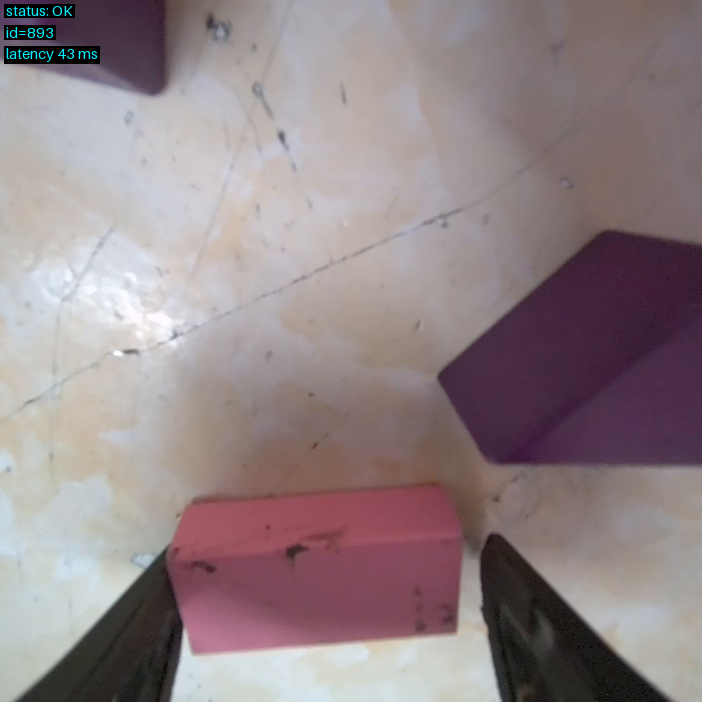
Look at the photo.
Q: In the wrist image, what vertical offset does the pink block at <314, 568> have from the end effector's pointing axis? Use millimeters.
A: Up 17 mm.
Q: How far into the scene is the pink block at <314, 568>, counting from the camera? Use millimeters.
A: ~77 mm.
